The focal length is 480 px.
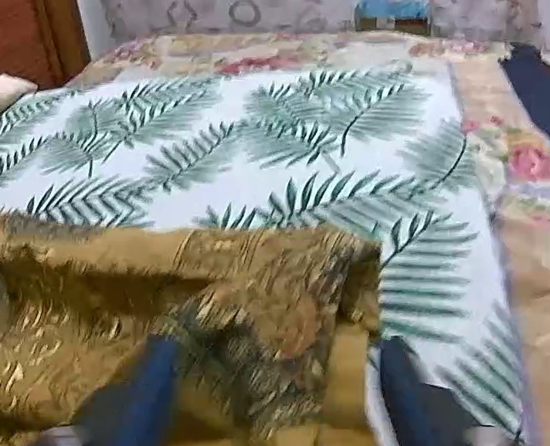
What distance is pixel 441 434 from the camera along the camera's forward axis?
0.256 ft

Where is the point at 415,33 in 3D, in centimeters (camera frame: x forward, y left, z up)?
(181.5, -57.8, 78.1)

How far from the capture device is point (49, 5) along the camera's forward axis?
1.342 m

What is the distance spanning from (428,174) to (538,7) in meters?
2.001

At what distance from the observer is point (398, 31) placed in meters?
1.830

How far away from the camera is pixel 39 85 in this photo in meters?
1.366

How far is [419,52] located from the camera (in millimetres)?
1341

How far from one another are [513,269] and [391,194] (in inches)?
13.88

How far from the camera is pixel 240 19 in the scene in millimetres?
2169

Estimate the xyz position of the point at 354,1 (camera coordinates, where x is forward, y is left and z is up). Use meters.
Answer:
(2.012, -0.359, 1.008)

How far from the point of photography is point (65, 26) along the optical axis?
1485 millimetres

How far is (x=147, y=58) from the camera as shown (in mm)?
1497

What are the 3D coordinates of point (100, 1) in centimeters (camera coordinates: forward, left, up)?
(223.6, 92.4, 117.5)

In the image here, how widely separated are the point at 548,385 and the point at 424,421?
49.1cm

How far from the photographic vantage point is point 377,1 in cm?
192.6

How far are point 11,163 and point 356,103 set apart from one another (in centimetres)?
36.0
